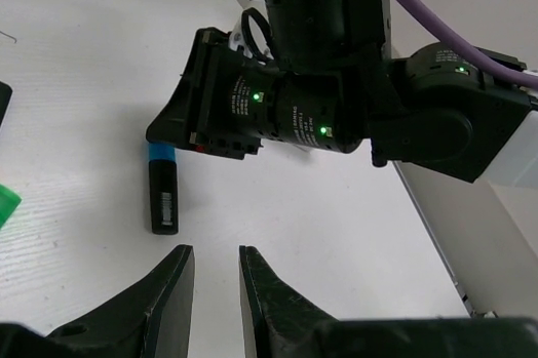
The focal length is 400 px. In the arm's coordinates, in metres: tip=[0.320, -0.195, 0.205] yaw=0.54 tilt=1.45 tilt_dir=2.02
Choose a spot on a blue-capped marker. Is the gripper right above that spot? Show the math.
Blue-capped marker: at (163, 188)
Spot straight below the gripper: (64, 343)
Error right in the picture: about 0.055 m
Error up in the picture: about 0.140 m
Picture right, in the arm's axes = (cos(yaw), sin(yaw)) = (cos(0.54), sin(0.54)) = (0.858, 0.514)
Picture up, in the arm's axes = (-sin(yaw), cos(yaw)) = (-0.514, 0.858)
Move = error right * picture right + error up * picture up = 0.055 * (0.858, 0.514) + 0.140 * (-0.514, 0.858) = (-0.025, 0.148) m
Goal = tip + move = (0.320, -0.195) + (-0.025, 0.148) = (0.295, -0.047) m
Length of the move = sqrt((-0.025)^2 + 0.148^2) = 0.150 m
Lined up (within 0.02 m)? 0.150 >= 0.02, so no
